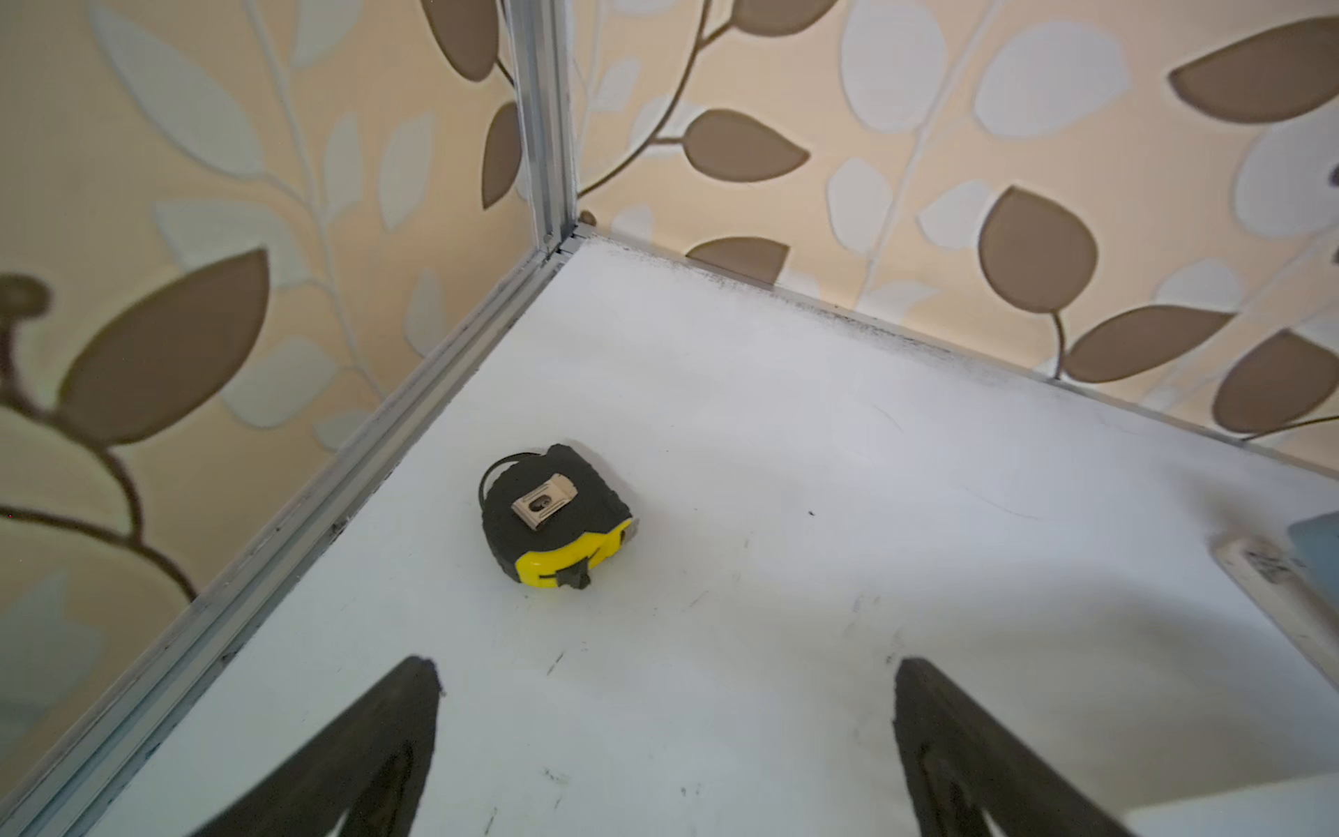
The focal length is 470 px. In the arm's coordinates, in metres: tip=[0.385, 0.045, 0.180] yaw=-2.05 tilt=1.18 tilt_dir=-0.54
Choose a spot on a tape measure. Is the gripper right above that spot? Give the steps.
Tape measure: pixel (560, 521)
Spot straight below the gripper: (618, 772)
Offset right in the picture ≈ -0.039 m
Offset up in the picture ≈ 0.099 m
Picture right, in the arm's axes = (cos(yaw), sin(yaw)) = (cos(-2.05), sin(-2.05)) = (-0.461, -0.887)
Picture up, in the arm's axes = (-sin(yaw), cos(yaw)) = (0.887, -0.461)
Move = offset right · picture right + offset up · picture up = -0.039 · (-0.461, -0.887) + 0.099 · (0.887, -0.461) = (0.106, -0.011) m
Goal = tip + move = (0.385, 0.045) + (0.106, -0.011) = (0.491, 0.034) m
Length of the move = √(0.106² + (-0.011)²) = 0.107 m
Lined up (within 0.02 m)? 0.107 ≥ 0.02, so no
